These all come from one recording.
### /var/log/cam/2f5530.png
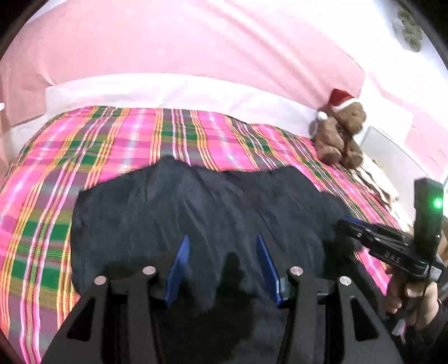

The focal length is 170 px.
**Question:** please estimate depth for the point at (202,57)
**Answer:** 0.517 m.

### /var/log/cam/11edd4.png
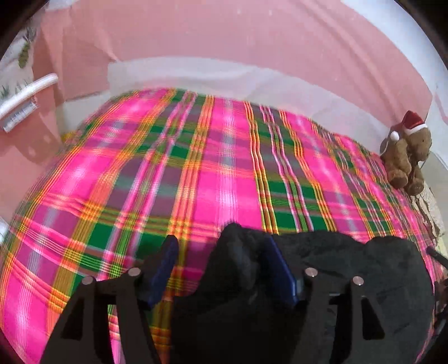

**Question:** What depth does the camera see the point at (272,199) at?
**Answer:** 0.292 m.

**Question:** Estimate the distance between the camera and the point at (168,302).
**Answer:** 0.150 m.

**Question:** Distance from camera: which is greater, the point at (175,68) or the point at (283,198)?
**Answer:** The point at (175,68).

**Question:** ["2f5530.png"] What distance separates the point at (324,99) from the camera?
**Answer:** 0.732 m.

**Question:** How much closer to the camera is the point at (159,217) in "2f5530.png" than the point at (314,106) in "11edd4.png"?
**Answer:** 0.376 m.

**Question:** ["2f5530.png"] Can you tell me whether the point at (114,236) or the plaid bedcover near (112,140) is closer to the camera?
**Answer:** The point at (114,236).

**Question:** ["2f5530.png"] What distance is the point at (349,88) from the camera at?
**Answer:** 0.692 m.

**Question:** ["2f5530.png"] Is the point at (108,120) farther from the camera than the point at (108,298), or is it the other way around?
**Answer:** The point at (108,120).

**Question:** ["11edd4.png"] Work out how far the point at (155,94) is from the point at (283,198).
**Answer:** 0.525 m.

